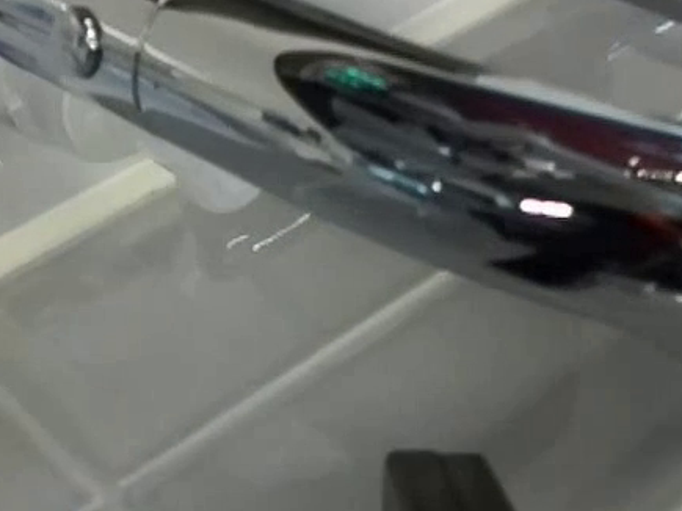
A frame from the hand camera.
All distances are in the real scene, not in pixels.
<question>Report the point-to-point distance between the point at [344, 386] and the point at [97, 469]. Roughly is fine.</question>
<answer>3 inches.</answer>
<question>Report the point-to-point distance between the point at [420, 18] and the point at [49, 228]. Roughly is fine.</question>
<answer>7 inches.</answer>
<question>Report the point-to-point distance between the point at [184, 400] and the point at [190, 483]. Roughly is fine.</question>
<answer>1 inch.</answer>
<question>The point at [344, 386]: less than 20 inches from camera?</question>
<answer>Yes.</answer>
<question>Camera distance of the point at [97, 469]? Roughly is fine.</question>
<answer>12 inches.</answer>
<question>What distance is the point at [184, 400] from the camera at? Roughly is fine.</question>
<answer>13 inches.</answer>
